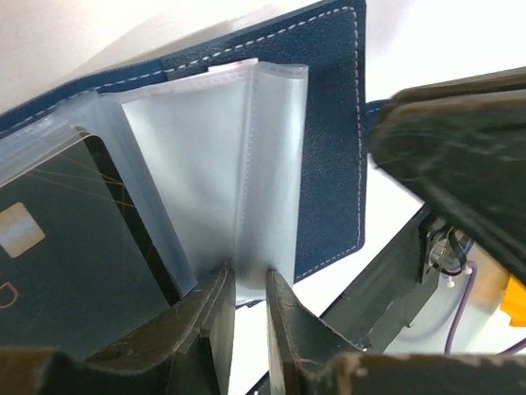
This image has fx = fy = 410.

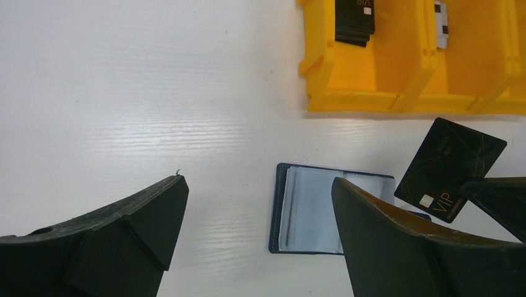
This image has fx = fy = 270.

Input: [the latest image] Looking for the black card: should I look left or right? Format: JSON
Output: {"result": "right"}
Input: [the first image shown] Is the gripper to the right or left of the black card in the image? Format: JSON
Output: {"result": "right"}
